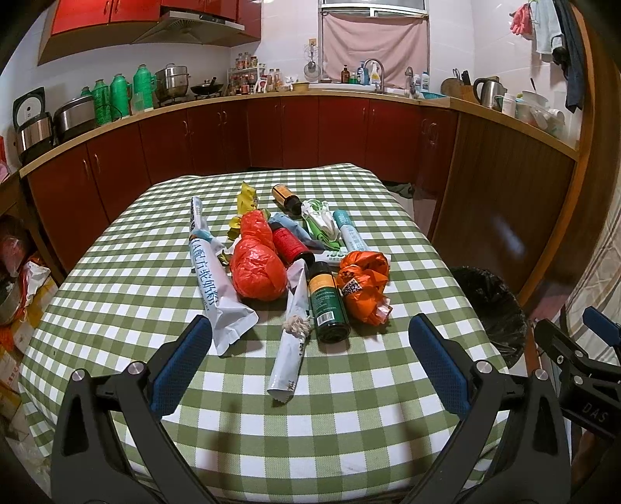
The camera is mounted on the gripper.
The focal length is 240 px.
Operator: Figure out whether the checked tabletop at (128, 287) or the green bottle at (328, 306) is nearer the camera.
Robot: The green bottle.
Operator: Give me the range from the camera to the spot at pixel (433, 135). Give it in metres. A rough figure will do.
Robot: 0.91 m.
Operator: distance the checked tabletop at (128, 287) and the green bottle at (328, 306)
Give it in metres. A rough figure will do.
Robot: 0.21 m.
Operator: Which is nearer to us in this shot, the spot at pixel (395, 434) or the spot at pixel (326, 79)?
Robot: The spot at pixel (395, 434).
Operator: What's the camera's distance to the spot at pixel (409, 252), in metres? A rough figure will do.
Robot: 0.25 m.
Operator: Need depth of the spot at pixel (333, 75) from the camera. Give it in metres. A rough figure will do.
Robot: 1.93 m.
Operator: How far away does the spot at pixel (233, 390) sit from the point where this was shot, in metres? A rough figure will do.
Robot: 0.13 m.
